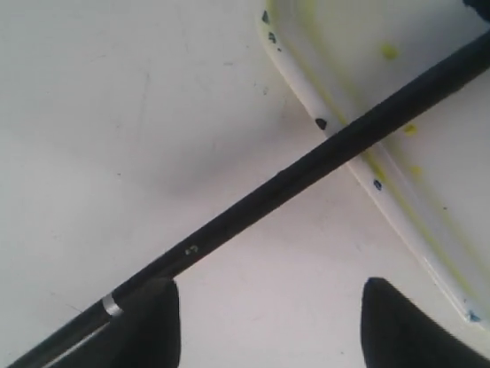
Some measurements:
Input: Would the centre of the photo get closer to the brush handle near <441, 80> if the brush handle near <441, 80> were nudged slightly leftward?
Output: yes
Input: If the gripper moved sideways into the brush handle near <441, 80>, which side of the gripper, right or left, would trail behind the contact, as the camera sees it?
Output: left
